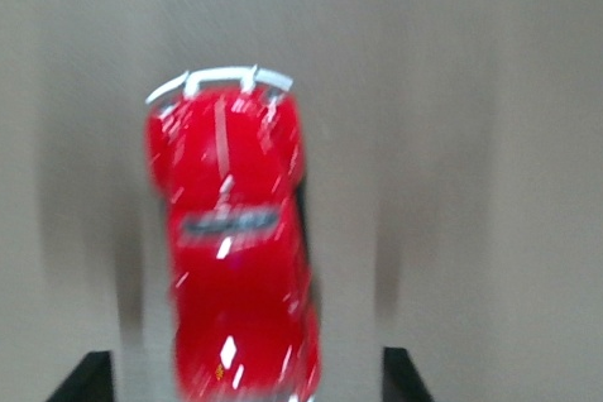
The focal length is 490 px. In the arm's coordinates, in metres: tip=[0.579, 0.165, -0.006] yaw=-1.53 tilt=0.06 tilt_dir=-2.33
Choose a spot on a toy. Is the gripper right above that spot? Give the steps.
Toy: pixel (224, 137)
Where the gripper would land: (250, 362)
Gap right in the image ≈ -0.005 m
Gap up in the image ≈ 0.076 m
Image right, in the arm's axes = (cos(yaw), sin(yaw)) = (cos(-1.53), sin(-1.53)) = (0.041, -0.999)
Image up, in the arm's axes = (-sin(yaw), cos(yaw)) = (0.999, 0.041)
Move = gap right × image right + gap up × image up = -0.005 × (0.041, -0.999) + 0.076 × (0.999, 0.041) = (0.076, 0.008) m
Target = tip + move = (0.579, 0.165) + (0.076, 0.008) = (0.655, 0.173) m
Distance to move = √(0.076² + 0.008²) = 0.076 m
Lined up (within 0.02 m)? 0.076 ≥ 0.02, so no
